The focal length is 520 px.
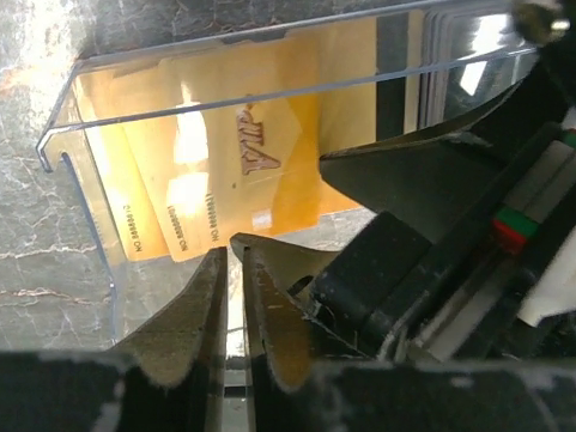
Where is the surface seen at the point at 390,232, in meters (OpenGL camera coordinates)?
(0.018, -0.003, -0.096)

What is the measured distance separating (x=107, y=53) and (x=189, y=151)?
1.88 inches

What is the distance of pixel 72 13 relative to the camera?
174mm

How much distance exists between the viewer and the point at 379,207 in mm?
209

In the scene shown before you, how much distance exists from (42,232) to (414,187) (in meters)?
0.159

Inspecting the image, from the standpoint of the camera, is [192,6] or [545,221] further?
[192,6]

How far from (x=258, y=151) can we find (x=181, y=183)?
3.4cm

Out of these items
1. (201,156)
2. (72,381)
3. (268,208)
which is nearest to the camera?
(72,381)

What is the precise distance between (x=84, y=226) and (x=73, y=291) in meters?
0.040

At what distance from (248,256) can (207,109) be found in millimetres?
82

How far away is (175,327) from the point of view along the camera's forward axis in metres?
0.088

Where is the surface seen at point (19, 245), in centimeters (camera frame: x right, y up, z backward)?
(-12.1, -1.4, -22.3)

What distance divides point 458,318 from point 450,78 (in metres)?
0.153

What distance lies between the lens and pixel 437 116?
227mm

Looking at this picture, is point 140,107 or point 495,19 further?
point 495,19

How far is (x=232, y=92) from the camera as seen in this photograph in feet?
0.640

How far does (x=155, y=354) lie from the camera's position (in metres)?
0.075

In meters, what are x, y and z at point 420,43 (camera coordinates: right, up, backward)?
(0.052, 0.069, -0.209)

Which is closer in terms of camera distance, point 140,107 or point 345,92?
point 140,107

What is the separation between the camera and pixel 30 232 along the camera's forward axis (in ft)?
0.725

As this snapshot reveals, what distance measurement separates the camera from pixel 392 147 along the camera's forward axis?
0.590 ft

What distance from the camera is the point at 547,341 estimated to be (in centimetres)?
10.6

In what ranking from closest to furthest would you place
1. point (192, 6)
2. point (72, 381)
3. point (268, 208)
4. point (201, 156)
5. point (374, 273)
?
1. point (72, 381)
2. point (374, 273)
3. point (192, 6)
4. point (201, 156)
5. point (268, 208)
